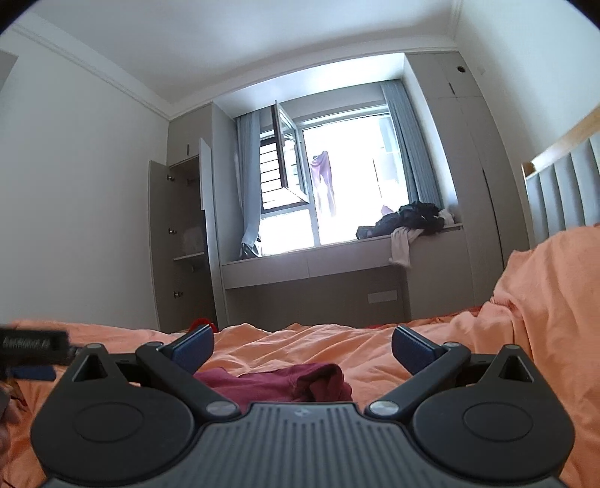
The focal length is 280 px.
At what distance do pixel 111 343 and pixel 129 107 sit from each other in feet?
6.959

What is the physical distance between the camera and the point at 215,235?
2057 mm

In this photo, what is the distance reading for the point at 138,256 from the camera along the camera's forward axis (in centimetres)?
188.7

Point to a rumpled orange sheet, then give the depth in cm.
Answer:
(525, 319), 37.3 cm

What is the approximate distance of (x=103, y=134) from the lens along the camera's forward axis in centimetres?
154.3

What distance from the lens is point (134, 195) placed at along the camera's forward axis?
1888mm

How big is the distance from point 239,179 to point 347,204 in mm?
1094

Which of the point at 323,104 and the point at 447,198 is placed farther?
the point at 323,104

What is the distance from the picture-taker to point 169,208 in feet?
7.472

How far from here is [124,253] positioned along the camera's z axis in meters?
1.750

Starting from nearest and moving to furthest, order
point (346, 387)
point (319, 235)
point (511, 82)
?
1. point (346, 387)
2. point (511, 82)
3. point (319, 235)

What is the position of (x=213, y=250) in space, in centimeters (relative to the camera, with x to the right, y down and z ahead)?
(-67.2, -7.8, 199.9)

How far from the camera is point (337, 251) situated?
1897 millimetres

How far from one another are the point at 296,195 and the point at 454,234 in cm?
129.9

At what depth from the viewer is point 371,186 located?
2688 mm

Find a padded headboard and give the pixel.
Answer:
(559,199)

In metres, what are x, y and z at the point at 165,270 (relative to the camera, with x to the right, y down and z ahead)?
(-1.171, 0.081, 2.140)

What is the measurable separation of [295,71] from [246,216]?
1.399 meters

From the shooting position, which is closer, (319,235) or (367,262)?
(367,262)
